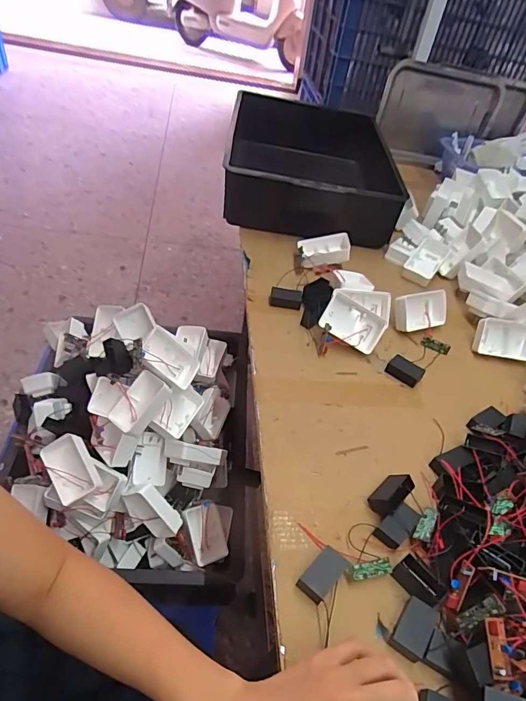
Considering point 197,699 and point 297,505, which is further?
point 297,505

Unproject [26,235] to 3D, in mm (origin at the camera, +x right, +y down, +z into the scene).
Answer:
(-1093, -492, 2137)

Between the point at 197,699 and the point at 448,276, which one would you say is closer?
the point at 197,699

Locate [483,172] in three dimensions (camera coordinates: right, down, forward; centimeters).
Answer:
(47.9, -36.8, 101.8)

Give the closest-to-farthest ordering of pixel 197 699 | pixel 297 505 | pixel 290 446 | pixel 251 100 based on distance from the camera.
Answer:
pixel 197 699 < pixel 297 505 < pixel 290 446 < pixel 251 100

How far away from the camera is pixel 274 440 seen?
50.4 centimetres

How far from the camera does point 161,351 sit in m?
0.66

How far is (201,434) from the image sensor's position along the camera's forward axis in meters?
0.71

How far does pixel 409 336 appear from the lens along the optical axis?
69.8 cm

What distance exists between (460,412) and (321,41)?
1.41m

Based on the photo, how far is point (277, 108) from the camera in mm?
1174

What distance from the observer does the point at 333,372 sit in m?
0.61

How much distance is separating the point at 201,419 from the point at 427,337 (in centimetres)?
38.8

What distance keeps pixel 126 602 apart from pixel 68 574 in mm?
54

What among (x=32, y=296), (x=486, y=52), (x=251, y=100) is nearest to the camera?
(x=251, y=100)

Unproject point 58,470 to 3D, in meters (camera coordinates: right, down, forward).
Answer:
(-0.288, 0.174, 0.581)

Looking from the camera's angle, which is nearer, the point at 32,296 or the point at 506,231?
the point at 506,231

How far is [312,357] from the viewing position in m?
0.63

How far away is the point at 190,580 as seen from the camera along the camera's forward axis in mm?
572

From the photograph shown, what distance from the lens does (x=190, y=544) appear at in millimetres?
608

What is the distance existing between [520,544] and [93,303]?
5.888 feet

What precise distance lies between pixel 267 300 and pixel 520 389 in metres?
0.41

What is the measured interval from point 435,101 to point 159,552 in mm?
1325
